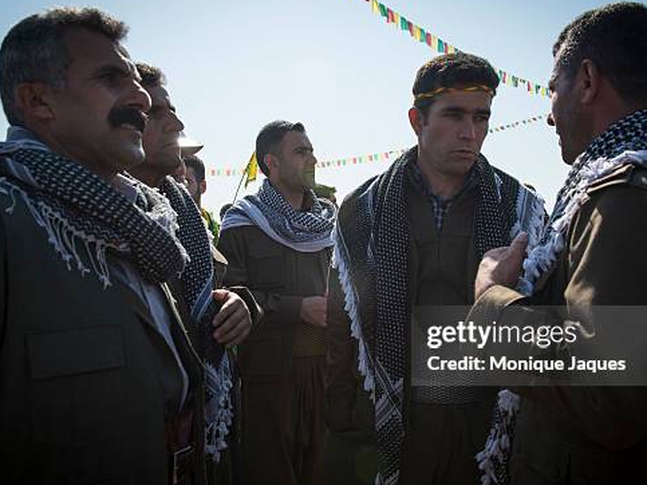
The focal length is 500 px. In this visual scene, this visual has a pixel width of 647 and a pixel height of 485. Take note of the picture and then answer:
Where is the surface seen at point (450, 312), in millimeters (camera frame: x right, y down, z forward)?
(674, 373, 2622)

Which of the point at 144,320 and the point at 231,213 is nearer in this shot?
the point at 144,320

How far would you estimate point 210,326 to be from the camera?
2.50m

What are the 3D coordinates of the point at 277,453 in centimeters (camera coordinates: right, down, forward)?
(-34, 159, 374)

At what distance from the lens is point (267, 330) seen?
3.82 meters

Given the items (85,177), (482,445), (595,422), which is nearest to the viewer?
(595,422)

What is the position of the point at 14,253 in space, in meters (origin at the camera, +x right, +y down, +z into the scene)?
(-0.96, 0.04, 1.59)

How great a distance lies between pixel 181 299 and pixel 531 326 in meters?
1.55

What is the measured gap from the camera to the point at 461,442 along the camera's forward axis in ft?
8.18

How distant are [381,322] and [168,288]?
43.8 inches

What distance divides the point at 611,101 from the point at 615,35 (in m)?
0.23

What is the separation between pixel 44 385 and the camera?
154cm

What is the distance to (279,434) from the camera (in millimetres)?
3756

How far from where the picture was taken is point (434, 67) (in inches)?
115

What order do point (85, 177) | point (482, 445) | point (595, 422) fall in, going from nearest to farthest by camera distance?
point (595, 422) < point (85, 177) < point (482, 445)

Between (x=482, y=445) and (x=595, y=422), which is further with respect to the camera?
(x=482, y=445)

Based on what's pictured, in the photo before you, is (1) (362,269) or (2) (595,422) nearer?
(2) (595,422)

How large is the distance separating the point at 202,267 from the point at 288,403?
1648mm

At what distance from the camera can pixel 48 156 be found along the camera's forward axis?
1771 millimetres

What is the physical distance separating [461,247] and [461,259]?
7cm

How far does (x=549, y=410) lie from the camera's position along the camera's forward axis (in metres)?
1.73

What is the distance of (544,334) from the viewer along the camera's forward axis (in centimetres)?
155

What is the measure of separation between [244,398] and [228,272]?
39.1 inches
